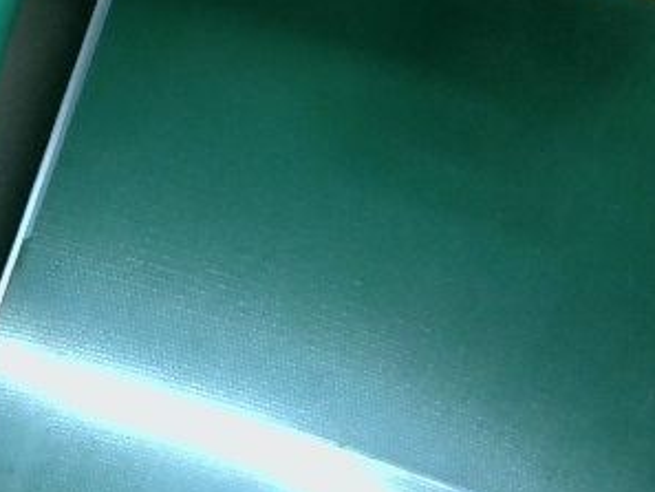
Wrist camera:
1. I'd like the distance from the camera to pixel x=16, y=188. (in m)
0.254 m.
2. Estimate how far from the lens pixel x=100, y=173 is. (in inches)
7.4 in.
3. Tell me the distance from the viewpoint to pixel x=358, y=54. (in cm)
19.0 cm.
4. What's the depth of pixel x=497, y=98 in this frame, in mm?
196 mm.
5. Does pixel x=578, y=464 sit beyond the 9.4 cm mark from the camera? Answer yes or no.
Yes.
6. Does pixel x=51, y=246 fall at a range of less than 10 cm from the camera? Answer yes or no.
No.
